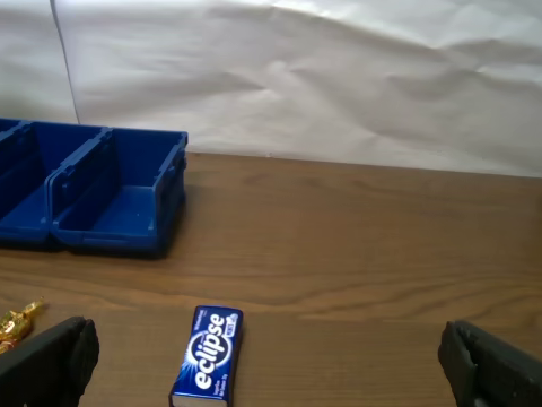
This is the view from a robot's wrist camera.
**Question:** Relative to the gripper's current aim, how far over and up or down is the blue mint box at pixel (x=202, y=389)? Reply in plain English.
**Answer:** To face the blue mint box at pixel (x=202, y=389) head-on, the hand should translate 4.5 cm to the left and 13.6 cm down.

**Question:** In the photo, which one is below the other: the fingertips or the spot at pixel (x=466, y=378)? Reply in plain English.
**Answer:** In the photo, the spot at pixel (x=466, y=378) is below the fingertips.

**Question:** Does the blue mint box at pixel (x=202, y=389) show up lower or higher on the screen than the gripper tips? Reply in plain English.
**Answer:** In the photo, the blue mint box at pixel (x=202, y=389) appears lower than the gripper tips.

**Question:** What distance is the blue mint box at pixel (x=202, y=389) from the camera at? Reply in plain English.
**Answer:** The depth of the blue mint box at pixel (x=202, y=389) is 23.1 cm.

